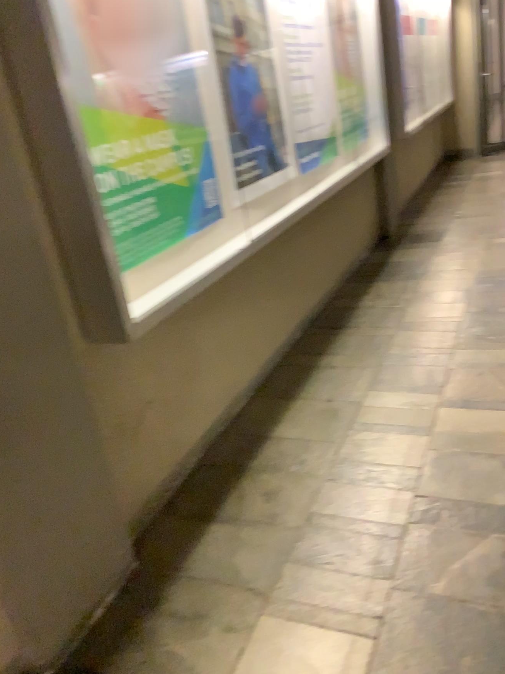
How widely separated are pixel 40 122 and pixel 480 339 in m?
2.40

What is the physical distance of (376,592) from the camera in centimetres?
177

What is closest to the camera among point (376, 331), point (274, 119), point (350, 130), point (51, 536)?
point (51, 536)

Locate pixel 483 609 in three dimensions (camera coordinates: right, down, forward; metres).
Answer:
(0.62, 0.73, 1.65)

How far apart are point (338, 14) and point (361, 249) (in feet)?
5.46

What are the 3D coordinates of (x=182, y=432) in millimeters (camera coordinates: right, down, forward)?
(-279, 380, 2436)

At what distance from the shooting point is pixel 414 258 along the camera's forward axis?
15.6 feet

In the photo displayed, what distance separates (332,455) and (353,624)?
835 millimetres

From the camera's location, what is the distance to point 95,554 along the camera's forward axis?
5.99ft

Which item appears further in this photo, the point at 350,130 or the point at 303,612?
the point at 350,130

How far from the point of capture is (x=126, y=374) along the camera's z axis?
2093 millimetres

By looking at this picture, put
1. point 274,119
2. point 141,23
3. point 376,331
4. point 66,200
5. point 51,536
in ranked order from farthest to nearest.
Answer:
point 376,331 → point 274,119 → point 141,23 → point 66,200 → point 51,536

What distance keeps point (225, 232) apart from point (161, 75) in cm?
70

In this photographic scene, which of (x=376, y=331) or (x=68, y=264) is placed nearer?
(x=68, y=264)

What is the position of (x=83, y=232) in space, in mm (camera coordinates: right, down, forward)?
(-493, -305, 1787)

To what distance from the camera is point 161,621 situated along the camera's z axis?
179 cm

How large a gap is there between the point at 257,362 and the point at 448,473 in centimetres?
116

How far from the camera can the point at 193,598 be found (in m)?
1.86

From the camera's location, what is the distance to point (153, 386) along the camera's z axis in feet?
7.35

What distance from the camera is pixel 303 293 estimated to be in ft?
12.2

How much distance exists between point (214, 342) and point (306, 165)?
1493 millimetres

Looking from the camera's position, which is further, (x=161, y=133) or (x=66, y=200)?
(x=161, y=133)

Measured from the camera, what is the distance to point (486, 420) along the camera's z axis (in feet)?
8.17
